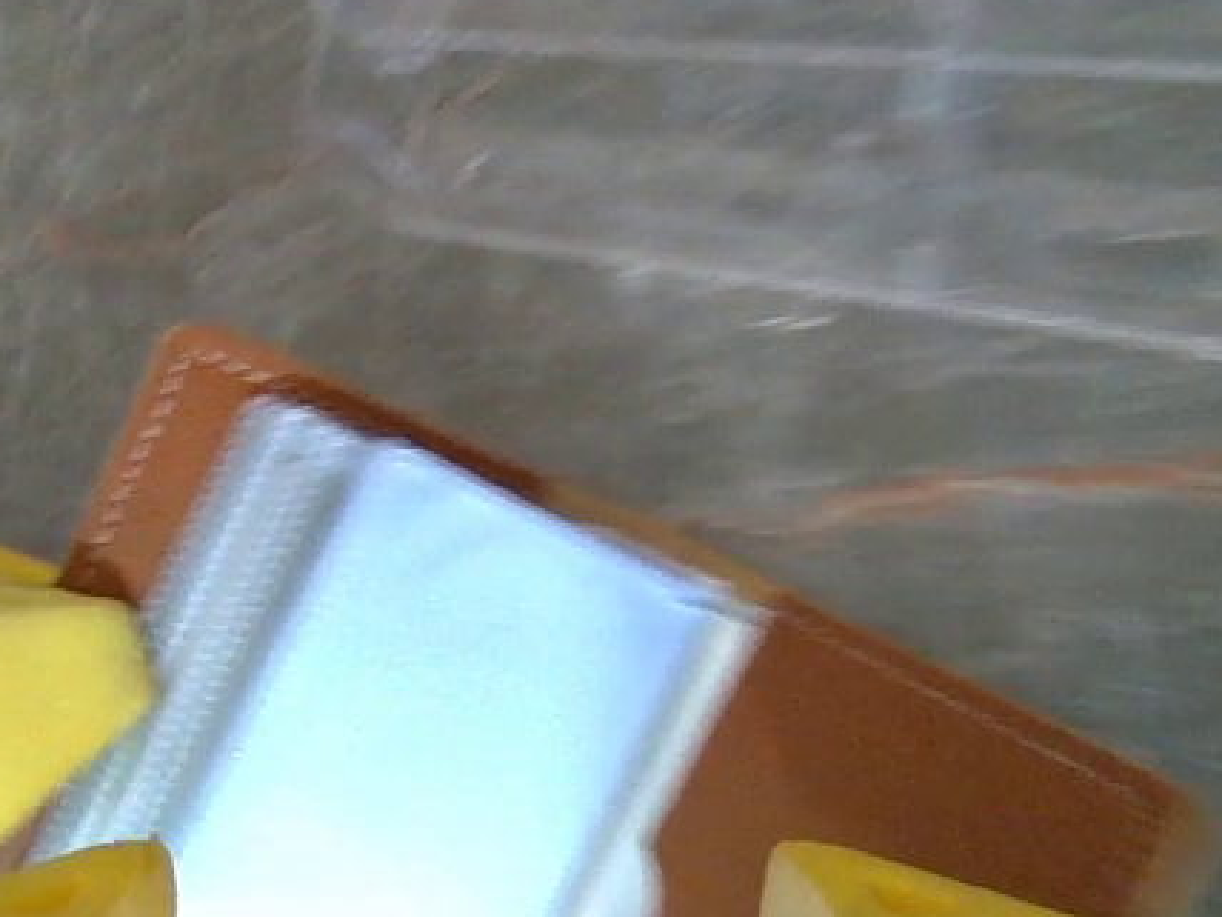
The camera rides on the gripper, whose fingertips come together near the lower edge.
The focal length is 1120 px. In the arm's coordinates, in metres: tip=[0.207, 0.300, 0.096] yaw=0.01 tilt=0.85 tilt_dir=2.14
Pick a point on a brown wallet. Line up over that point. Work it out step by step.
Brown wallet: pixel (846, 741)
Spot straight below the gripper: (731, 841)
Offset right in the image: about 0.016 m
Offset up in the image: about 0.013 m
Image right, in the arm's axes = (cos(yaw), sin(yaw)) = (cos(0.01), sin(0.01)) = (1.000, 0.010)
Image up, in the arm's axes = (-sin(yaw), cos(yaw)) = (-0.010, 1.000)
Move = offset right * image right + offset up * image up = 0.016 * (1.000, 0.010) + 0.013 * (-0.010, 1.000) = (0.016, 0.013) m
New position = tip + move = (0.207, 0.300) + (0.016, 0.013) = (0.223, 0.313) m
Length of the move = sqrt(0.016^2 + 0.013^2) = 0.021 m
Lined up before the move (within 0.02 m)? 0.021 >= 0.02, so no
